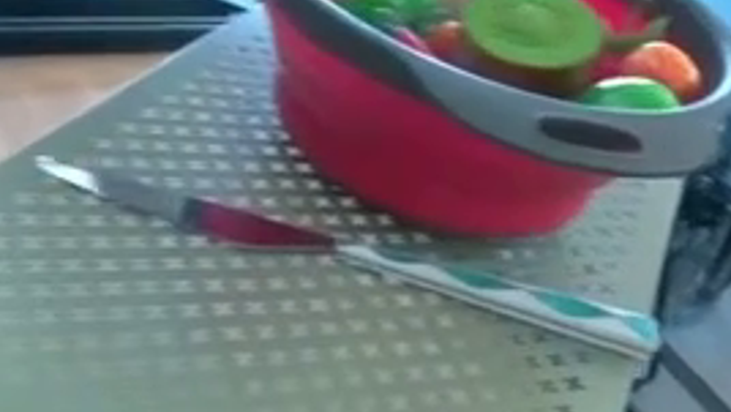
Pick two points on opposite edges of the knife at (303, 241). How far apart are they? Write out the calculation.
Real size: about 23.0 cm
Edges: (40, 167), (659, 342)
Size in the image = sqrt((659 - 40)^2 + (342 - 167)^2) = 643 px
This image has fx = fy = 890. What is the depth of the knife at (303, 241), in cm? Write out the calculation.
Distance = focal length * real size / size in the image = 890 * 23.0 / 643 = 31.8 cm
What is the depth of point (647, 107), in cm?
29.0
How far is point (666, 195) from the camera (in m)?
0.414
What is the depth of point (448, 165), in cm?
29.5
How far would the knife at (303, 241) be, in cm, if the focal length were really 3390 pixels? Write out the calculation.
Distance = focal length * real size / size in the image = 3390 * 23.0 / 643 = 121.3 cm
